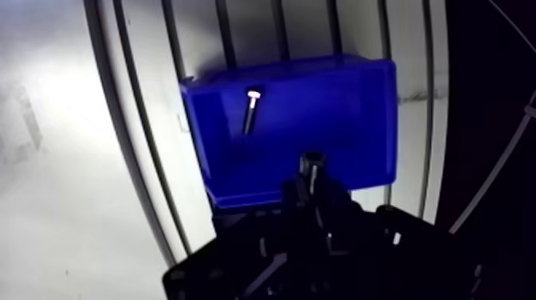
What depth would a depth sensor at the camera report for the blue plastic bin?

28.9 centimetres

